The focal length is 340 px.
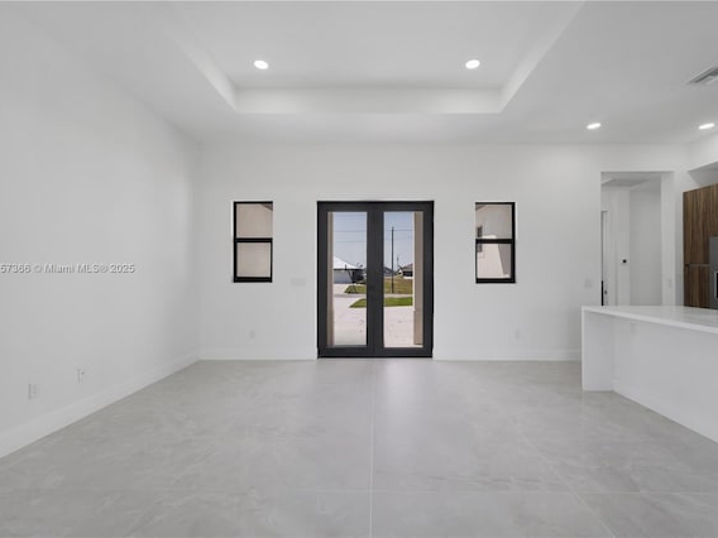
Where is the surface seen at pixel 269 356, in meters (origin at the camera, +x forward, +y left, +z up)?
(4.82, 1.22, -1.22)

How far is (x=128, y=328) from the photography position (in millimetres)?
3509

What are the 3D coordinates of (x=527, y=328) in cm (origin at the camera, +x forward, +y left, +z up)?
(467, -237, -84)

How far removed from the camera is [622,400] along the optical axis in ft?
10.0

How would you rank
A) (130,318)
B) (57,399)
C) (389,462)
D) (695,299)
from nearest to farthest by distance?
(389,462)
(57,399)
(130,318)
(695,299)

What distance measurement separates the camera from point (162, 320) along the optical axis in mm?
4055

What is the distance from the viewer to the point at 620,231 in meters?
6.09

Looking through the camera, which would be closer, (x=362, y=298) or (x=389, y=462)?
(x=389, y=462)

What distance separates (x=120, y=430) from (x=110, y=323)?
104cm

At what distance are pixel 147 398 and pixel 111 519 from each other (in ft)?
6.19

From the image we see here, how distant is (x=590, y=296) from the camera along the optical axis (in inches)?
183

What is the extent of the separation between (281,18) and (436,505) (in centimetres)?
352

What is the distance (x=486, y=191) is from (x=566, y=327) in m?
2.22

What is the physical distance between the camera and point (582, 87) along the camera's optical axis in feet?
10.5

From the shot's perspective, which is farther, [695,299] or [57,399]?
[695,299]

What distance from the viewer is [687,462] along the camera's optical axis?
6.61 feet

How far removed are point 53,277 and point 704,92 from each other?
607cm

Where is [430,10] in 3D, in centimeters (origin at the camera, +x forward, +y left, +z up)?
(263, -56, 200)

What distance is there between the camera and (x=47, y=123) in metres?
2.67

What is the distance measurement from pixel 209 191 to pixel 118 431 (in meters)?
3.25

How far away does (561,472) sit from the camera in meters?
1.95

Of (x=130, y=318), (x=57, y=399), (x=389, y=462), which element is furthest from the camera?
(x=130, y=318)

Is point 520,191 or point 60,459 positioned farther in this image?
point 520,191
